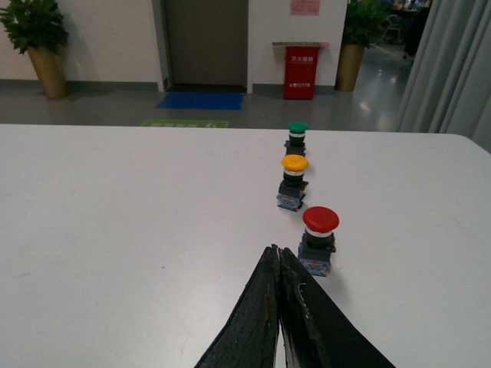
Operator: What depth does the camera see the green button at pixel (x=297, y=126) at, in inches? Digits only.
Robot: 21.5
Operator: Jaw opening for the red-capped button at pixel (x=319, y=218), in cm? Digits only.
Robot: 3.7
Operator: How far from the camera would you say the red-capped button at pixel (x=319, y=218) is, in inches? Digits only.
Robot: 12.6
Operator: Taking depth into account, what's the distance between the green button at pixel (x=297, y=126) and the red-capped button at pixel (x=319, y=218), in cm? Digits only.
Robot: 26.8
